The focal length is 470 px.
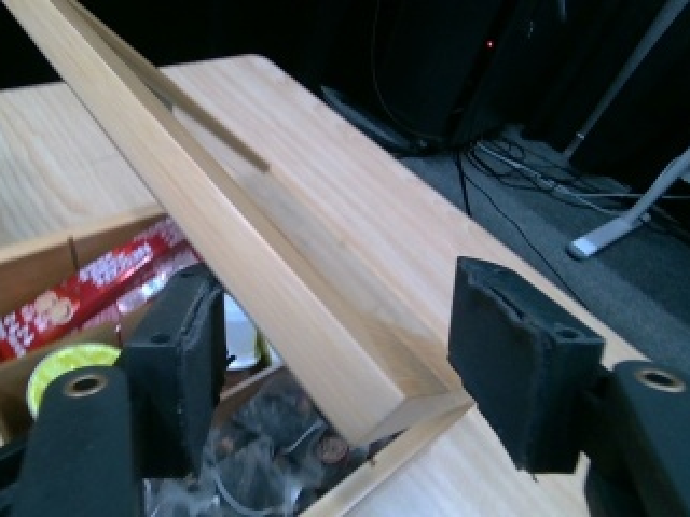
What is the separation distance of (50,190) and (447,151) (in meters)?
1.73

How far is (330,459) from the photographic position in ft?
0.81

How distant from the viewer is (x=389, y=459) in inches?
9.32

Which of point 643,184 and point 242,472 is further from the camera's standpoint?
point 643,184

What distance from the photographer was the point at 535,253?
163.2 centimetres

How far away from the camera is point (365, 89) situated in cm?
172.3

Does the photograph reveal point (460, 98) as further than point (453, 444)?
Yes

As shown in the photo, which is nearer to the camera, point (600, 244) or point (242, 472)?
point (242, 472)

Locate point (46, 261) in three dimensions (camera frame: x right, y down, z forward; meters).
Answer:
(-0.184, 0.002, 0.270)

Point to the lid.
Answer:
[199,205]

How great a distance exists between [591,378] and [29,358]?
0.24 m

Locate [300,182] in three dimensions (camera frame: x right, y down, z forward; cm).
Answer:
(-4.8, -8.1, 49.5)

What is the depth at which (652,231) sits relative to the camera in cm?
191.3

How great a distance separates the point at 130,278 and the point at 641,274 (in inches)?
71.83

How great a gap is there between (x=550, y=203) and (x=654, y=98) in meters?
0.51

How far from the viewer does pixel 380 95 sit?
1.71m

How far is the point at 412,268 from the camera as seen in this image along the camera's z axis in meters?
0.45

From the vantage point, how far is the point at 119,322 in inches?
9.89
